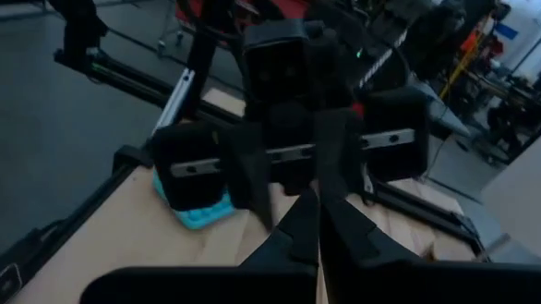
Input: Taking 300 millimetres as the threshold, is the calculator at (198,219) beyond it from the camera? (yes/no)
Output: Yes
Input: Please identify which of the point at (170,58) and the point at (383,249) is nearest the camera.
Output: The point at (383,249)
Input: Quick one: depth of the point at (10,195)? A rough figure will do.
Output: ~1276 millimetres
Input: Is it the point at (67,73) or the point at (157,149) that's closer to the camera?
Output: The point at (157,149)
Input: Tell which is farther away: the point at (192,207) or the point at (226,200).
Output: The point at (226,200)
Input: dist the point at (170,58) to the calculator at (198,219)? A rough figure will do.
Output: ~2540 millimetres
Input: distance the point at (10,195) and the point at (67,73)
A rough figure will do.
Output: ~1057 millimetres
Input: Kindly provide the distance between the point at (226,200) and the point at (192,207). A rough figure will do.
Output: ~247 millimetres
